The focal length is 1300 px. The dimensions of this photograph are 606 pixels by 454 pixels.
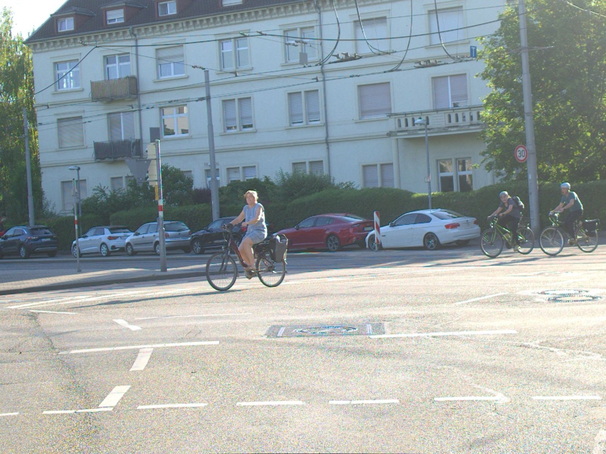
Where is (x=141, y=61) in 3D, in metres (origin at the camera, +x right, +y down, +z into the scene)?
(-9.78, -9.96, 78.58)

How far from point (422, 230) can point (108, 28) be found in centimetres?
3947

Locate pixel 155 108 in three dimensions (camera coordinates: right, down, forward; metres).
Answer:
(-8.84, -7.10, 77.99)

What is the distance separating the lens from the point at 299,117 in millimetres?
73040

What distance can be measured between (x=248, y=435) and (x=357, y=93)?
63.4 meters

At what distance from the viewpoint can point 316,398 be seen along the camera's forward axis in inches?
388

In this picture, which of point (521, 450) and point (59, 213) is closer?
point (521, 450)

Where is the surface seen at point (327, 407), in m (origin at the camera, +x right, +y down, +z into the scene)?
(0.18, 1.27, 9.17)

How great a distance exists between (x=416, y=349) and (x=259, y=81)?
62.6 meters

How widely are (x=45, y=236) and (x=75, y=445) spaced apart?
58.6 metres

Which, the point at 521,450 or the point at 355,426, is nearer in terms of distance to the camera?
the point at 521,450

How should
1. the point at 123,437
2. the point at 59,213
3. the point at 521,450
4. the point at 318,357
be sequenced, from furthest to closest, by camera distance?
the point at 59,213 → the point at 318,357 → the point at 123,437 → the point at 521,450

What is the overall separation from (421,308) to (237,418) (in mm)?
7864

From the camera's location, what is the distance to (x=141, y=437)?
840 cm

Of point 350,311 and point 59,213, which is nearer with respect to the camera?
point 350,311

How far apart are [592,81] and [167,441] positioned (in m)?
39.8

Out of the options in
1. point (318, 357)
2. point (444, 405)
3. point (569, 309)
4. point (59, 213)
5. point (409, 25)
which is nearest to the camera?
point (444, 405)

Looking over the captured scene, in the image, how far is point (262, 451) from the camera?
7796 mm

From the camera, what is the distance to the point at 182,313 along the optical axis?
1715 centimetres

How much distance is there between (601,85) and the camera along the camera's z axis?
4760cm

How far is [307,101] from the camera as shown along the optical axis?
72886 mm

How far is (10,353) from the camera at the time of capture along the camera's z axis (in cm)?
1358

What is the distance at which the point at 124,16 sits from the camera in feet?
260
